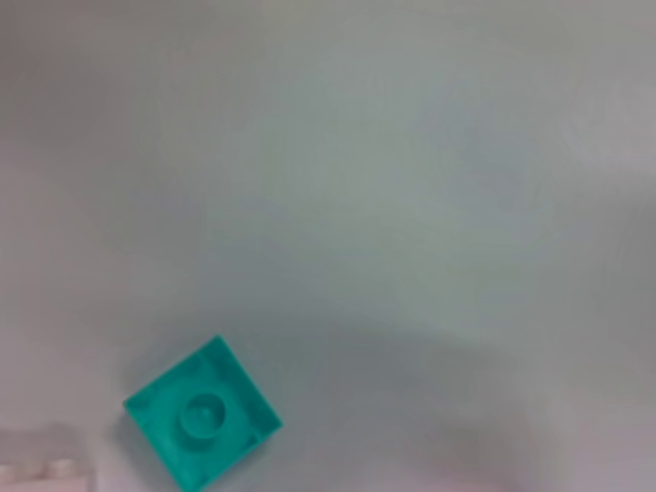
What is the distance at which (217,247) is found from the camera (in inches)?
7.68

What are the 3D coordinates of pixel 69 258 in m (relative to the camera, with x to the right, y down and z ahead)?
(-0.075, 0.003, 0.187)

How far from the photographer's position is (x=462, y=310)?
0.20 metres

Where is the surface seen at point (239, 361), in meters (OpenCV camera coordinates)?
(-0.024, 0.033, 0.188)

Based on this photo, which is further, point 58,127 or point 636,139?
point 636,139

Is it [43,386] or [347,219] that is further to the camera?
[347,219]

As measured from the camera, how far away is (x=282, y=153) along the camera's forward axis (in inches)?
8.11

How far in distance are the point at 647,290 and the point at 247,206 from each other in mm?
138

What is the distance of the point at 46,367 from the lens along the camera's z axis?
17.9 cm

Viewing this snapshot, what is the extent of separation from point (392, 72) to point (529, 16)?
0.196ft

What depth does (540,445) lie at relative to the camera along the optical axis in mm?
196

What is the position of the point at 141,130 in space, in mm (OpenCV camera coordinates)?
(-57, -38, 200)

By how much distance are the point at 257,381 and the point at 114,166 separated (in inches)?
3.16

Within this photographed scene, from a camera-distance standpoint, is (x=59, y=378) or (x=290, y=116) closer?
(x=59, y=378)

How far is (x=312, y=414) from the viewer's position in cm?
18.8

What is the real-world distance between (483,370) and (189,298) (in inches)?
3.74

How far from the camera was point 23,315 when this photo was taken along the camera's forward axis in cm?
18.1

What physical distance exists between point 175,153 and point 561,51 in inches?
5.71

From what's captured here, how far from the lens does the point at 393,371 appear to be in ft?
0.64

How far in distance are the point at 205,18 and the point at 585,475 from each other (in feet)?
0.63

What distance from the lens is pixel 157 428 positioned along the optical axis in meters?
0.17
